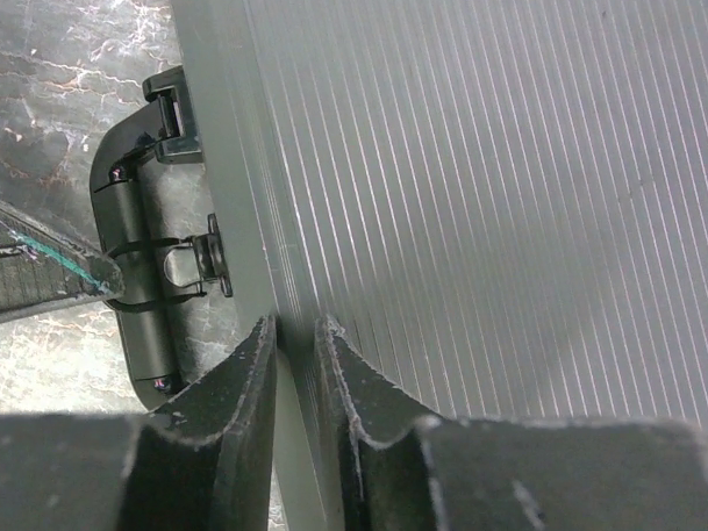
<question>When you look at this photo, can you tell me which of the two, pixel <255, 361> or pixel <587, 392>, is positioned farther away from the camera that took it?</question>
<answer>pixel <587, 392></answer>
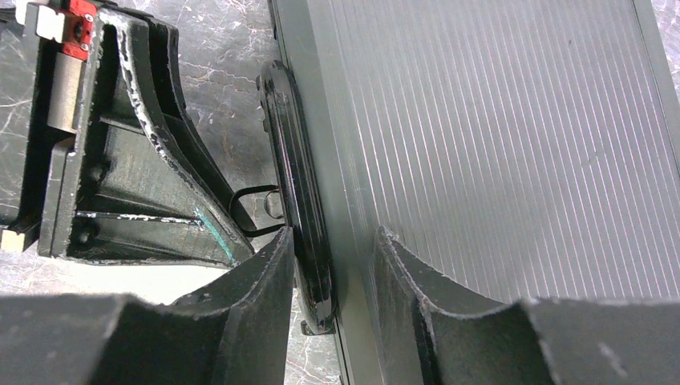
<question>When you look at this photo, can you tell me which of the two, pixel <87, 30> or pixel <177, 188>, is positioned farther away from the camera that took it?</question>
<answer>pixel <177, 188></answer>
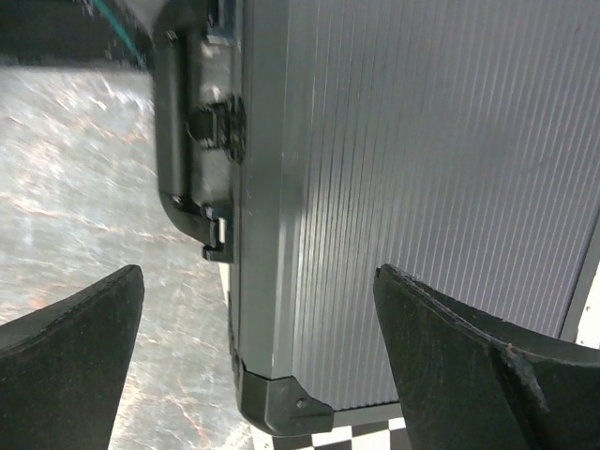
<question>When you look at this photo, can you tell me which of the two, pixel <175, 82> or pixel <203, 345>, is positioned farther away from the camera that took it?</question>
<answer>pixel <203, 345></answer>
